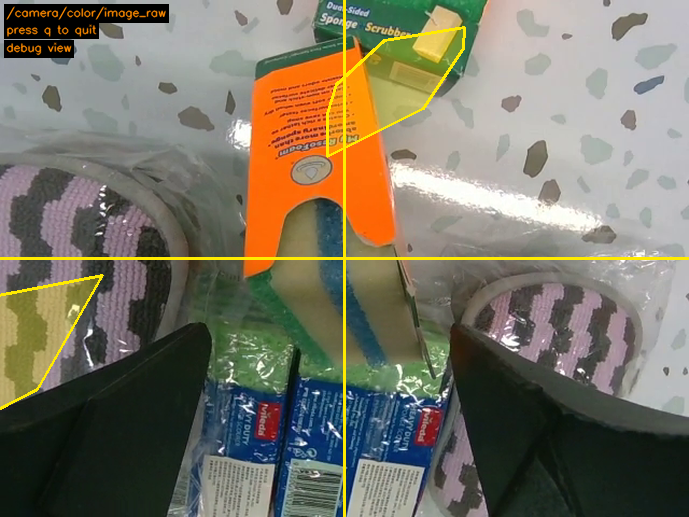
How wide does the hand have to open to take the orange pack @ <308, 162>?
1.8 in.

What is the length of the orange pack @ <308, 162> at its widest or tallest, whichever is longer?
5.1 in.

